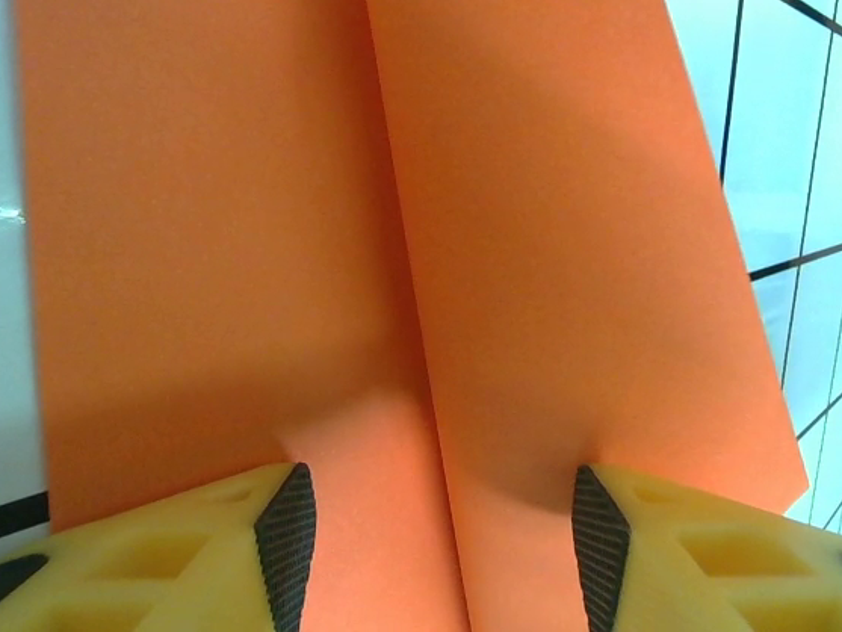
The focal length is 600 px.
Find the offset of the orange paper seen at x=590, y=321 from the fingertip point, expressed in the gripper frame. In cm, please. Just the number. Use signs: + is right and up and forward.
[+2.2, +2.6, +0.8]
